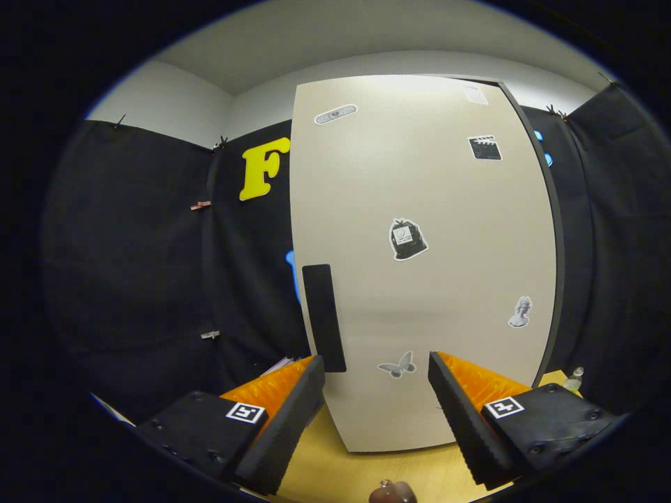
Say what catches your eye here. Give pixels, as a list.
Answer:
- small clear bottle (574, 380)
- flat black handle (323, 318)
- shoe cabinet (420, 209)

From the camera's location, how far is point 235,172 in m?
0.908

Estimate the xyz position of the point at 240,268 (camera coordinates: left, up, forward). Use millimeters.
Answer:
(388, -75, 876)

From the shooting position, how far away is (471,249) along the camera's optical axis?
0.211 metres

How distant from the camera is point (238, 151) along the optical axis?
0.915 m

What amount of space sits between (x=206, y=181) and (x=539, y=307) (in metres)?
1.291

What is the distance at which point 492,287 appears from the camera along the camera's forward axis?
20.5 cm

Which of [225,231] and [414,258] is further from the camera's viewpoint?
[225,231]

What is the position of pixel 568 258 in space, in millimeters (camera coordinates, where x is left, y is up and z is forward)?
(-849, -19, 515)

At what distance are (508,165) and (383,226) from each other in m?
0.180

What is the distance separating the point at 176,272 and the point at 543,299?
3.675ft

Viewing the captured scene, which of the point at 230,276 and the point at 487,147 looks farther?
the point at 230,276

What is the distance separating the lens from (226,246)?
2.958 feet

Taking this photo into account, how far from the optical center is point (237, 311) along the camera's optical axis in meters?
0.876

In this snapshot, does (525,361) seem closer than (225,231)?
Yes

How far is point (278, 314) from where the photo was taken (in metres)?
0.820

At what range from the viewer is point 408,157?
22.7 cm

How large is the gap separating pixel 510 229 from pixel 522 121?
0.197 meters
